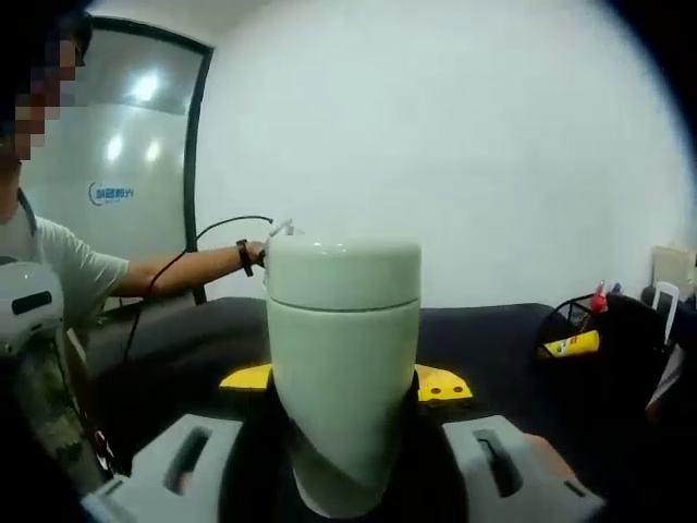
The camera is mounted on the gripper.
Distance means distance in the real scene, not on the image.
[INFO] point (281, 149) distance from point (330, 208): 29 cm
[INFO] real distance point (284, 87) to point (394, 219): 65 cm
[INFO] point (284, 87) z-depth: 66 cm
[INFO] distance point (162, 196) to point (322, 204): 82 cm
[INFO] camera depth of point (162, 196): 80 cm
